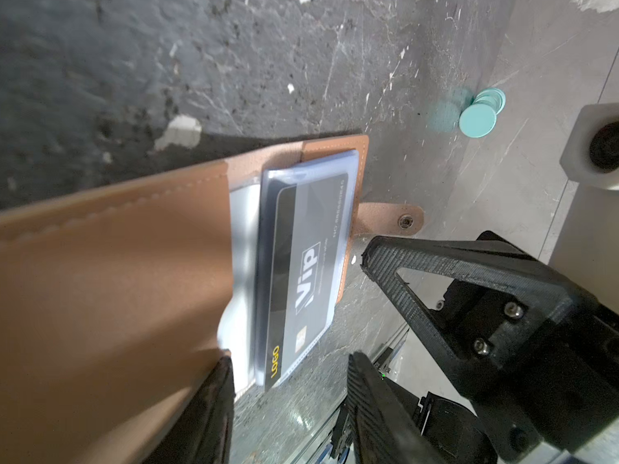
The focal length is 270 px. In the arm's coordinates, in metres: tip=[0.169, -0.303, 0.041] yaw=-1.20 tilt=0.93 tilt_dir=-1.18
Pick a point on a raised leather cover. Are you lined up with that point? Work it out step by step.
Raised leather cover: at (73, 284)
Spot straight below the gripper: (243, 343)
Gap right in the picture: about -0.042 m
Gap up in the picture: about 0.053 m
Picture right, in the arm's axes = (cos(yaw), sin(yaw)) = (cos(-1.20), sin(-1.20)) = (0.362, -0.932)
Picture up, in the arm's axes = (-sin(yaw), cos(yaw)) = (0.932, 0.362)
Move = gap right * picture right + gap up * picture up = -0.042 * (0.362, -0.932) + 0.053 * (0.932, 0.362) = (0.034, 0.058) m
New position = tip + move = (0.169, -0.303) + (0.034, 0.058) = (0.203, -0.245) m
Distance to move = sqrt(0.034^2 + 0.058^2) = 0.067 m
Lined up (within 0.02 m)? 0.067 >= 0.02, so no
